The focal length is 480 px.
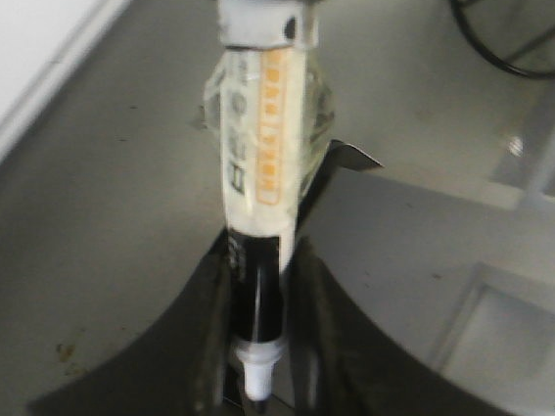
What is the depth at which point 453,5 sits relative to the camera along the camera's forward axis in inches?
43.62

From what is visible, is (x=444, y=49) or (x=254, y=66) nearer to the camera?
(x=254, y=66)

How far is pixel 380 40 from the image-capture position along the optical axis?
105.8cm

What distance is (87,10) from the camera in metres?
0.29

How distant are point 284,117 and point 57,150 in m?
0.90

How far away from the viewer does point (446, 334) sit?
1.598 feet

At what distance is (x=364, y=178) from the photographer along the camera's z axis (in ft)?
2.54

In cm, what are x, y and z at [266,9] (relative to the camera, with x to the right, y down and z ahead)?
(-0.2, -3.4, 8.1)

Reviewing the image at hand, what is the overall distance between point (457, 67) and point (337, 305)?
44.98 inches

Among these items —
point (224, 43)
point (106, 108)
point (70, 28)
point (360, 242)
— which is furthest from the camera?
point (106, 108)

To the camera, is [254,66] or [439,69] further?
[439,69]

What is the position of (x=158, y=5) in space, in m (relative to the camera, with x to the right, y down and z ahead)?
(-0.238, -0.404, 0.938)

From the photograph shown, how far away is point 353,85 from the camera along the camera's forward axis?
103.8cm

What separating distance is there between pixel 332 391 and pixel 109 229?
0.89 meters

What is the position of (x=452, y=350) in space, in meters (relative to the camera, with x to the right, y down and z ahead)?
(0.166, 0.135, 0.472)

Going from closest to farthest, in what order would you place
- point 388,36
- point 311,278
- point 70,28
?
point 311,278
point 70,28
point 388,36

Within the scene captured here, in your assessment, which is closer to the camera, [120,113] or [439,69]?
[120,113]

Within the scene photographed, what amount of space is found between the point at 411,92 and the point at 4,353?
96.5 centimetres

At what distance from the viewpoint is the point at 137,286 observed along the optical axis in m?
0.92

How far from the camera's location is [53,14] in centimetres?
27.2

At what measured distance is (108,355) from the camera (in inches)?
35.53

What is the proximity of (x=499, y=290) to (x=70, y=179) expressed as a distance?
0.75 meters

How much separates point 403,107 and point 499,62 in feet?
0.90
